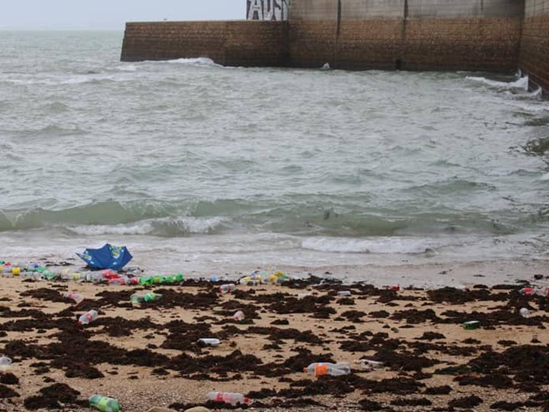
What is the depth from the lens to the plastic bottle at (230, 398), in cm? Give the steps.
Opposite edges: (206, 396), (249, 400)
Actual span across the line of sight ≈ 28.6 cm
Span in the image = √((249 - 206)² + (400 - 396)²) = 43 px
Focal length ≈ 1890 px
Distance from the camera = focal length · actual span / span in the image = 1890 · 28.6 / 43 = 1257.1 cm
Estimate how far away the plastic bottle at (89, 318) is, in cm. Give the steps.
Opposite edges: (78, 324), (98, 312)
Actual span across the line of sight ≈ 21.2 cm
Span in the image = √((98 - 78)² + (324 - 312)²) = 23 px
Distance from the camera = focal length · actual span / span in the image = 1890 · 21.2 / 23 = 1742.1 cm
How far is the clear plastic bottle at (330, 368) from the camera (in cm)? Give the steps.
Opposite edges: (304, 369), (350, 369)
Actual span across the line of sight ≈ 34.5 cm
Span in the image = 350 - 304 = 46 px
Distance from the camera = focal length · actual span / span in the image = 1890 · 34.5 / 46 = 1417.5 cm
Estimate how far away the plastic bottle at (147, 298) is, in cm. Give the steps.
Opposite edges: (130, 298), (160, 297)
Actual span across the line of sight ≈ 30.9 cm
Span in the image = √((160 - 130)² + (298 - 297)²) = 30 px
Distance from the camera = focal length · actual span / span in the image = 1890 · 30.9 / 30 = 1946.7 cm
